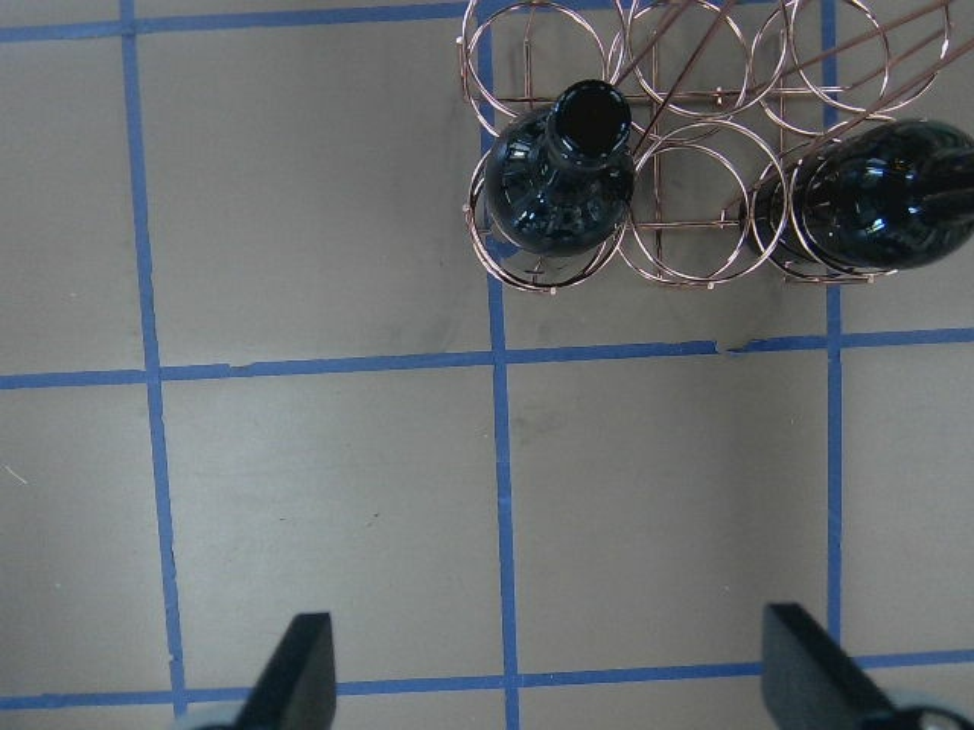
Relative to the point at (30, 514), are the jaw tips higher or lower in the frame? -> In the frame, the jaw tips appear lower than the point at (30, 514).
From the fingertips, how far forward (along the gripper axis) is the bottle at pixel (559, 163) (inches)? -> Roughly 3.9 in ahead of the tips.
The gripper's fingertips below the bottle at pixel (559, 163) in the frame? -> Yes.
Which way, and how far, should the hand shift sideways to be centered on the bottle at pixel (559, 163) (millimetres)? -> Estimate: 12 mm to the right.
